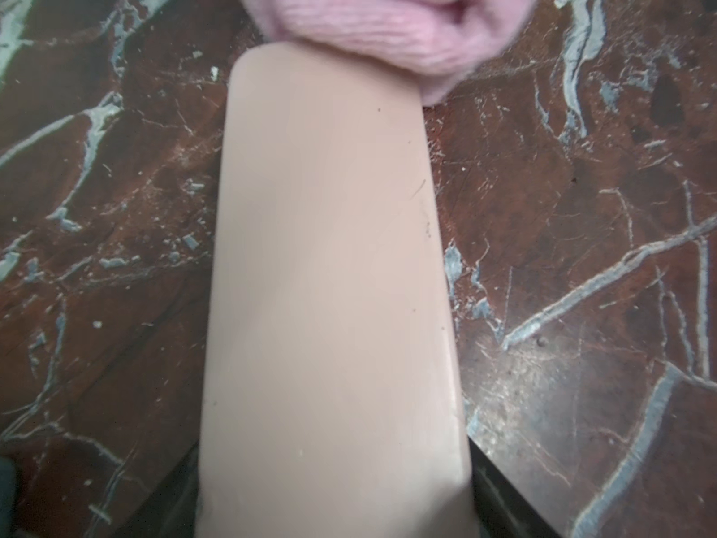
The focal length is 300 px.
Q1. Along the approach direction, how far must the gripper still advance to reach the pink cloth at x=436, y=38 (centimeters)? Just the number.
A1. 4.9

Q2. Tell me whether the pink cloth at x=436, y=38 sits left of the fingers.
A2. No.

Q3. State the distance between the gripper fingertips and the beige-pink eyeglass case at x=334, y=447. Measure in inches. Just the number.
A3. 1.0

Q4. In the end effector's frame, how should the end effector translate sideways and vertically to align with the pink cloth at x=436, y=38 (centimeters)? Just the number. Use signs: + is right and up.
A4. [3.2, 10.5]

